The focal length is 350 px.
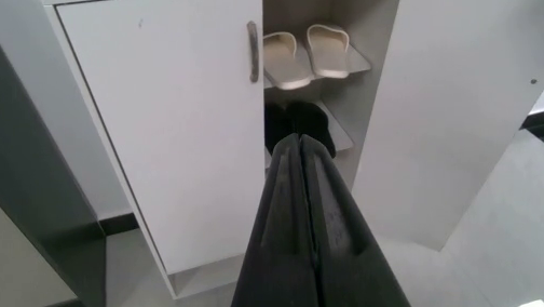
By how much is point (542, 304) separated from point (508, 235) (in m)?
0.203

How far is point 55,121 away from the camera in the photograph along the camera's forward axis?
0.782 metres

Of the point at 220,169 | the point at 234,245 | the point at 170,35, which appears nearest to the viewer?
the point at 170,35

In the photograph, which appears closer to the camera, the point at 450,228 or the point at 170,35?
the point at 170,35

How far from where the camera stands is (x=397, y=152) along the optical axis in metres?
0.723

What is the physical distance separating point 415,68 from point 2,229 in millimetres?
726

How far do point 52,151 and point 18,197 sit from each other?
0.693 ft

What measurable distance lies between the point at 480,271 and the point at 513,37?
74.6cm

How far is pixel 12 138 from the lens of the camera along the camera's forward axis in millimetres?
621

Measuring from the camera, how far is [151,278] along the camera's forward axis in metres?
0.970

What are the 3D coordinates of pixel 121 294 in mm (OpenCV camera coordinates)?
(-403, 376, 936)

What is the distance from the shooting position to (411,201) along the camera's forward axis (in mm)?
786

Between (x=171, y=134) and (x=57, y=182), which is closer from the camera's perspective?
(x=171, y=134)

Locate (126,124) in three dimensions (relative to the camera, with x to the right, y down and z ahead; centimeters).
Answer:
(-20.8, -4.0, 50.9)

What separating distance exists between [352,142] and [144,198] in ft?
1.525

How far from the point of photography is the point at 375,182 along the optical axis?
0.800 m

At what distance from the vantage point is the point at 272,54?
658 mm

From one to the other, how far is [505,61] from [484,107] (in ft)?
0.282

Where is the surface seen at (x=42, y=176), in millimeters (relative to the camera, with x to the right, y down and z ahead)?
(-460, 47, 708)

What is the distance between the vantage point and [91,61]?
43.4cm

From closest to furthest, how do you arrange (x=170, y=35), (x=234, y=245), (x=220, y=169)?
1. (x=170, y=35)
2. (x=220, y=169)
3. (x=234, y=245)

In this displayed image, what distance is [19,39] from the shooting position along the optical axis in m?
0.655

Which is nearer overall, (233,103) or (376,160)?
(233,103)
